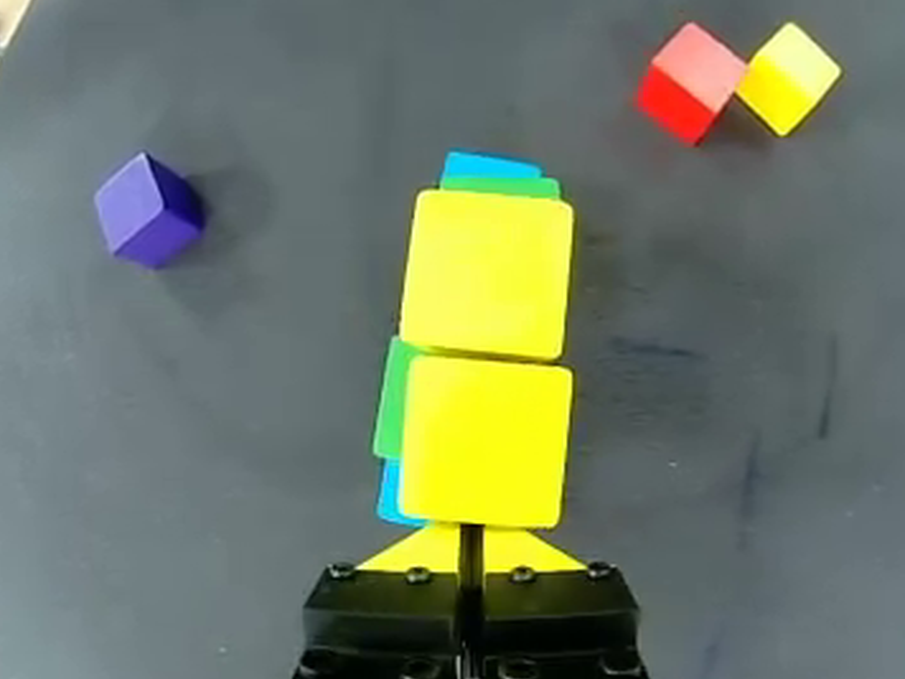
Does the top yellow cube at pixel (489, 258) stretch wider than 4cm? no
Is the top yellow cube at pixel (489, 258) nearer the camera than the red cube at pixel (692, 75), or is it the reverse? the top yellow cube
